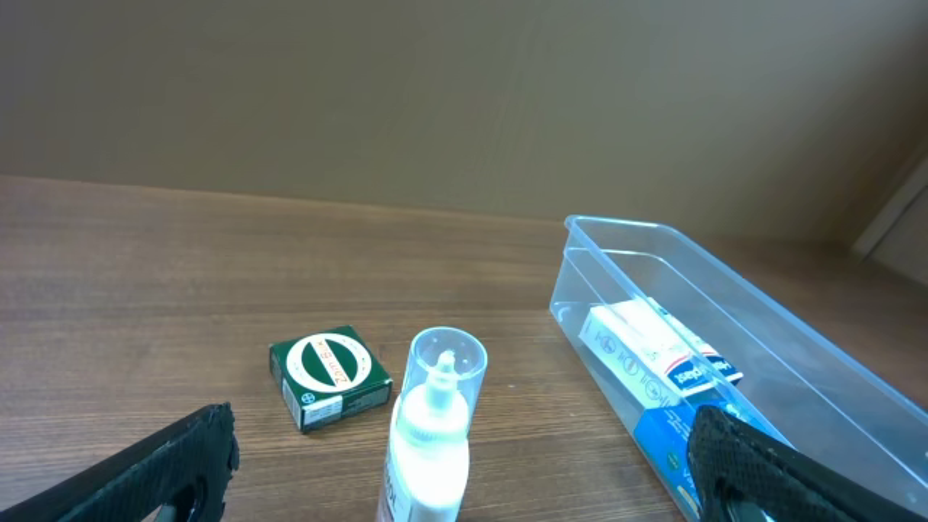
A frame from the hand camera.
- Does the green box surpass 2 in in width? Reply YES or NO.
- YES
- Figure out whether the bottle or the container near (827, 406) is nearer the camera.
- the bottle
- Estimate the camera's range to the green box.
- around 12 in
